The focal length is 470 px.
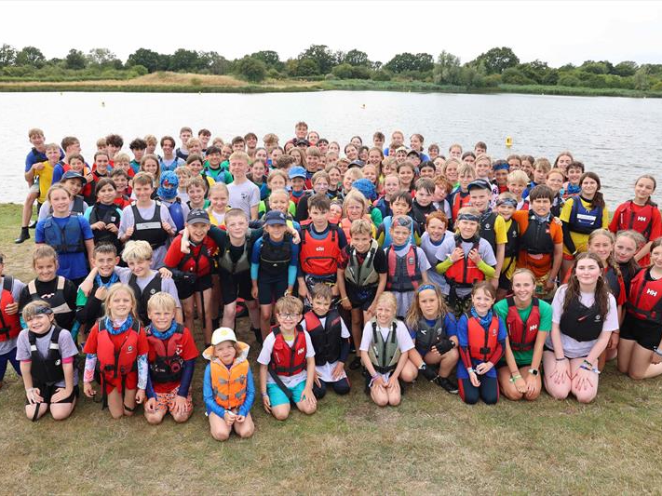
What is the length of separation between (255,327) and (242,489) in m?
2.66

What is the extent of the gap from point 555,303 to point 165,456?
4183 mm

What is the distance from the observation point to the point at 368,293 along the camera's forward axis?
544 centimetres

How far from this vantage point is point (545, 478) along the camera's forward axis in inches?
151

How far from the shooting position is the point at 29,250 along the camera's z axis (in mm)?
9223

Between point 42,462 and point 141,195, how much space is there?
2963mm

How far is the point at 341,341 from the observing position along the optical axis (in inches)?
202

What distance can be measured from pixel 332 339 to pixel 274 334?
0.65m

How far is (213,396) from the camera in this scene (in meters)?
4.41

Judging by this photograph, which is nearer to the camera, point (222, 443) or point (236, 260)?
point (222, 443)

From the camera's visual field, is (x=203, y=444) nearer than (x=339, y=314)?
Yes

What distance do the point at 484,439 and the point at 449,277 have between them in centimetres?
184

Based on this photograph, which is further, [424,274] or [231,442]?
[424,274]

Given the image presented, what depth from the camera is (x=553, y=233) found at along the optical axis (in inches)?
232

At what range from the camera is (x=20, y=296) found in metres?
4.83

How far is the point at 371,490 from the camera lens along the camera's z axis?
371 cm

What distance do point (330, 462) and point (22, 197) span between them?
16.9 metres

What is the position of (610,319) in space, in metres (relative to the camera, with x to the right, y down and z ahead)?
(2.92, 0.75, 4.96)

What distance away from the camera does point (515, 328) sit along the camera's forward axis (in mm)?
5046

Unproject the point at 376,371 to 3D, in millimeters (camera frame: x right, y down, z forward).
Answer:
(485, 1319, 5006)

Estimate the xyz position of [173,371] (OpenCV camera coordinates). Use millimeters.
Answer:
(-1571, 1236, 4651)
